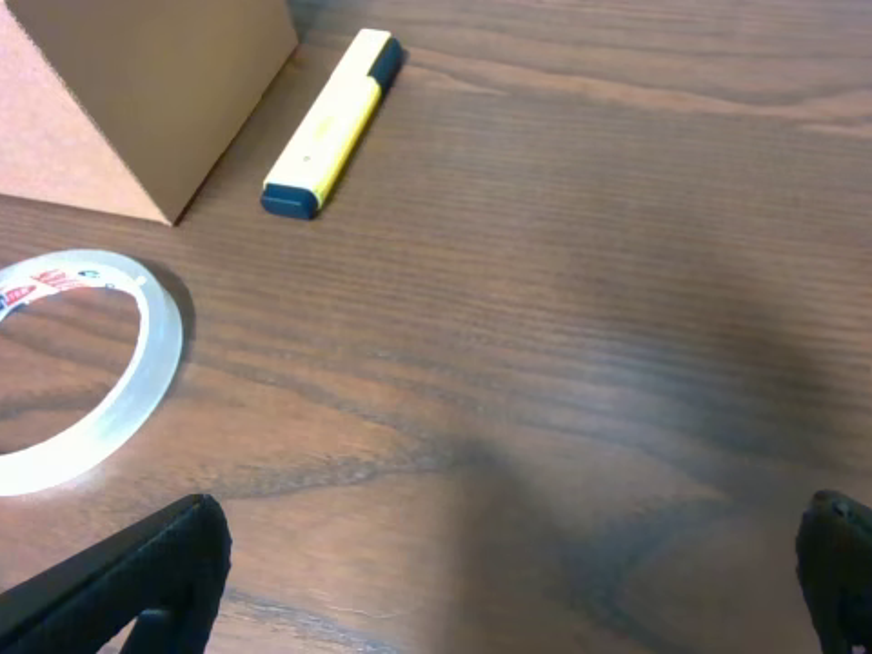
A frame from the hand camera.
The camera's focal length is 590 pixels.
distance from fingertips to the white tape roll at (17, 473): 18.4 cm
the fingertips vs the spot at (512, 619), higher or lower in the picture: higher
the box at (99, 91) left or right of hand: left
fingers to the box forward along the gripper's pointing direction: 14.4 cm
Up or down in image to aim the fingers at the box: up
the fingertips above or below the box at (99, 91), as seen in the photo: below
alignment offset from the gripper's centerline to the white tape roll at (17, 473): left: 15.8 cm; down: 5.1 cm
